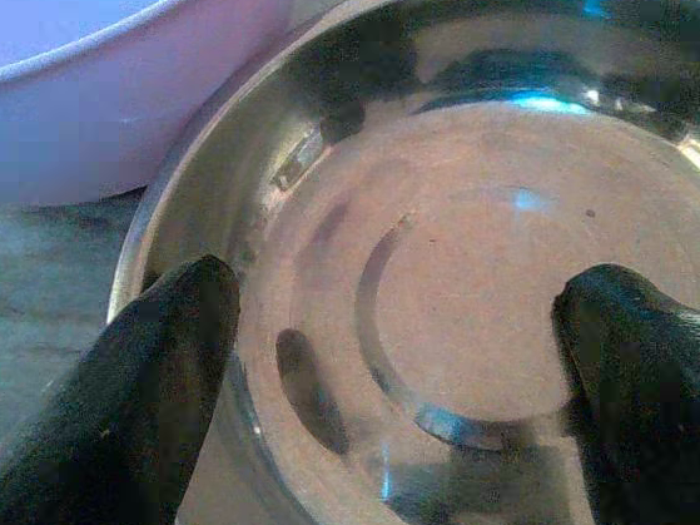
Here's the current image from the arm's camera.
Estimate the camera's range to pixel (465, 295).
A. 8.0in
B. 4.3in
B
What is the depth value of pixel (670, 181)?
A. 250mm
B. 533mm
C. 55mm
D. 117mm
D
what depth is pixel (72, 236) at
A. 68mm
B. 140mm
B
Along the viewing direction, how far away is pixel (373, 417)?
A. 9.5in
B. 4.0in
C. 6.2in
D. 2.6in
B
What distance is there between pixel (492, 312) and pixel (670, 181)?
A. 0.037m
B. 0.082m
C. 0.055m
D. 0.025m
C
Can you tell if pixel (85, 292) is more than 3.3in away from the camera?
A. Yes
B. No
A
